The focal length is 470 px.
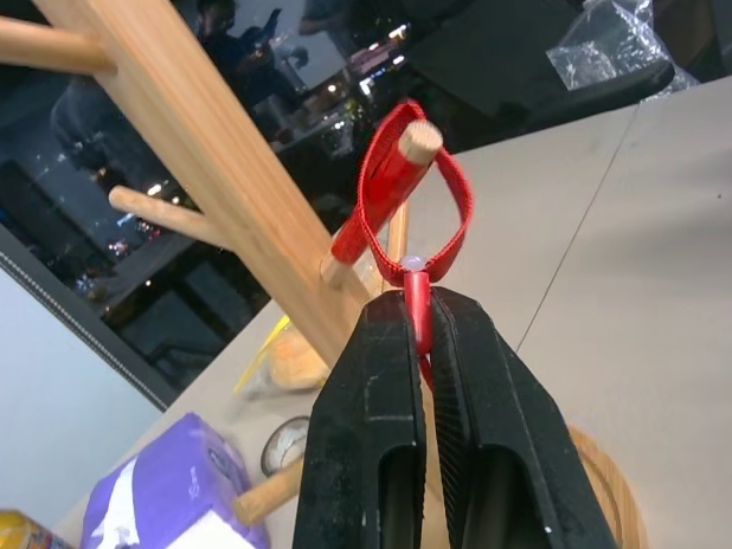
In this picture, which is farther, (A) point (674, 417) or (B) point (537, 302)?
(B) point (537, 302)

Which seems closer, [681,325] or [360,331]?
[360,331]

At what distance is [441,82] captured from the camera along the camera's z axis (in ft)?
3.45

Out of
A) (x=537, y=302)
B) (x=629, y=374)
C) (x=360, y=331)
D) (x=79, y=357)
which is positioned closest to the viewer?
(x=360, y=331)

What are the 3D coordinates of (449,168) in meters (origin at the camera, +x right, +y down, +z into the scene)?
(0.021, -0.026, 0.116)

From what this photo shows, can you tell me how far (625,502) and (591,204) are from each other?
0.29 m

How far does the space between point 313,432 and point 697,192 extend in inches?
15.88

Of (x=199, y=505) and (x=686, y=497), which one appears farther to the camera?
(x=199, y=505)

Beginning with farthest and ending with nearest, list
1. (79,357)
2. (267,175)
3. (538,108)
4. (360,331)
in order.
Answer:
(538,108) > (79,357) > (267,175) > (360,331)

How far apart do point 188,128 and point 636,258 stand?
32.0cm

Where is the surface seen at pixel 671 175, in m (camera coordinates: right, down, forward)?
(0.261, -0.085, 0.394)

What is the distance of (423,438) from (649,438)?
222 millimetres

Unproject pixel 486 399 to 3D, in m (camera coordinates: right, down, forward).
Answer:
(0.017, 0.018, 0.065)

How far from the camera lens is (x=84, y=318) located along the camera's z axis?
33.10 inches

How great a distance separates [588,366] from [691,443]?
0.07 metres

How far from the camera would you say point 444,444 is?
7.0cm

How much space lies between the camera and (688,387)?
0.24 meters

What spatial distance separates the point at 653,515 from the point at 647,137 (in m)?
0.39

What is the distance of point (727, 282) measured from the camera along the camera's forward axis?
276mm

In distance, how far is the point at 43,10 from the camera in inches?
4.96

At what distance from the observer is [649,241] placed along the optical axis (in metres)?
0.34

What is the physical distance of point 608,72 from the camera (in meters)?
1.00

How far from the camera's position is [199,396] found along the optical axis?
0.54 m
